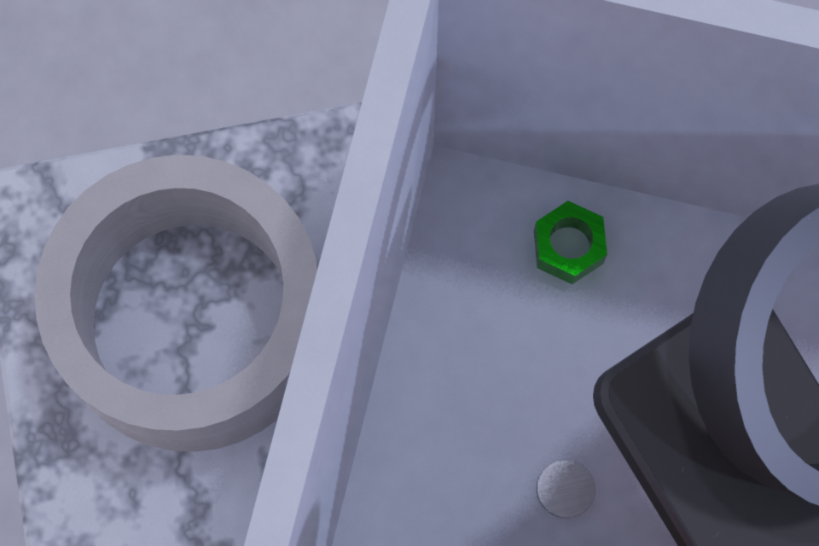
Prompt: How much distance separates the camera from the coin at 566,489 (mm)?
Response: 651

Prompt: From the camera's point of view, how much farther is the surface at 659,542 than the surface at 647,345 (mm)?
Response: 122

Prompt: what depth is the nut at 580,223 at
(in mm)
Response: 669

